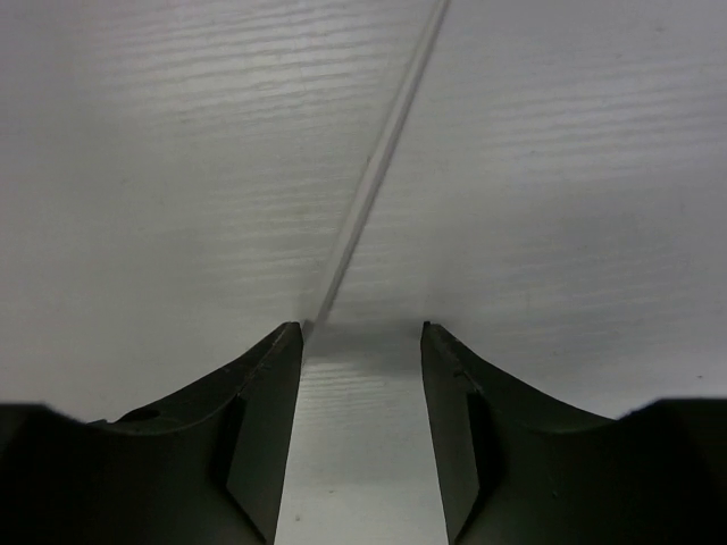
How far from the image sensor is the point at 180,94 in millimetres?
141

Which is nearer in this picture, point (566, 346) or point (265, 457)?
point (265, 457)

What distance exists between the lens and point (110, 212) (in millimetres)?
154

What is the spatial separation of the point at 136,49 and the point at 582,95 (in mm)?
137

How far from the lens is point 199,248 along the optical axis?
0.505 feet

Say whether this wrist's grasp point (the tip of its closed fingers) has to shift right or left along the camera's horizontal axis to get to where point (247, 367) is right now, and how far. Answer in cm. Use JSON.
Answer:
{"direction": "left", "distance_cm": 2.6}

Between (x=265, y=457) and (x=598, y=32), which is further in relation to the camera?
(x=598, y=32)

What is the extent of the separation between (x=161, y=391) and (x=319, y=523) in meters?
0.082

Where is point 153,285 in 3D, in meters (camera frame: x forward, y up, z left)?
(0.160, -0.005, 0.074)

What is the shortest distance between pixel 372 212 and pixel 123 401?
12.3 centimetres

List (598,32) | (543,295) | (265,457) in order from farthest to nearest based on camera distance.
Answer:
(543,295) > (598,32) > (265,457)

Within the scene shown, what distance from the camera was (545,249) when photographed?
14.2 cm

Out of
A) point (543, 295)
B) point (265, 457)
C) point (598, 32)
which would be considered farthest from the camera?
point (543, 295)

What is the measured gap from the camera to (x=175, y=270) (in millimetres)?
157

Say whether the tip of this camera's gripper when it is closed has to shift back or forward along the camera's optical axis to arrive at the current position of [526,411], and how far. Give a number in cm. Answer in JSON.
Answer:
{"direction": "back", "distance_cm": 7.5}

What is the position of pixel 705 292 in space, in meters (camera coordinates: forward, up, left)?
(0.139, -0.007, -0.109)

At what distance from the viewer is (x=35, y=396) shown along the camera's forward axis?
178 millimetres

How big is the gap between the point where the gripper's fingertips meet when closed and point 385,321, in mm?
11

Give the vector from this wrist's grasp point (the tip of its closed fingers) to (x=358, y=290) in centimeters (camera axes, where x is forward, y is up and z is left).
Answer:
(0.3, 1.4, 0.0)

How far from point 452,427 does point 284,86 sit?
0.108m

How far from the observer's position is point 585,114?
130 mm

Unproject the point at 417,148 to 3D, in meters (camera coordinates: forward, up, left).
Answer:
(0.138, 0.038, -0.018)

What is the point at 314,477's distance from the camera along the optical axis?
6.81 inches

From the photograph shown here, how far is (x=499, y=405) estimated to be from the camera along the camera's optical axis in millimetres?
76

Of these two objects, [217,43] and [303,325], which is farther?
[303,325]

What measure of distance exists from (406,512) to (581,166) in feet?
0.459

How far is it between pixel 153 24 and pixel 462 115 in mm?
99
